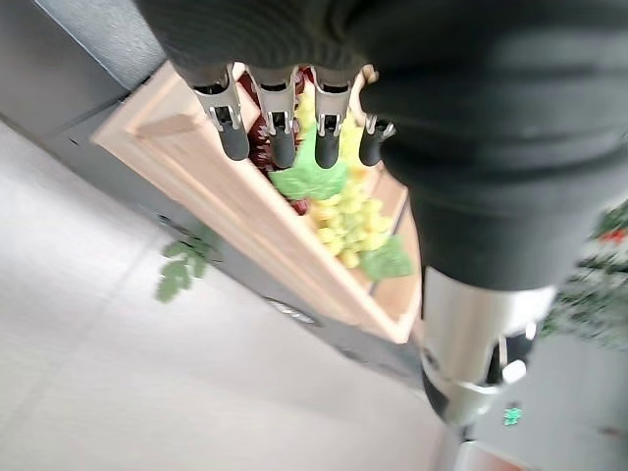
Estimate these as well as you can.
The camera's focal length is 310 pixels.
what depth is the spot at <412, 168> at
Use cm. 6.3 centimetres.
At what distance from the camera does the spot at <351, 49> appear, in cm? 6.0 centimetres.
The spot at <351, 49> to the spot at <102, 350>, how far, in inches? 28.7 inches.
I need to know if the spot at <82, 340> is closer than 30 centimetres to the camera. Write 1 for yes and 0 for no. 0
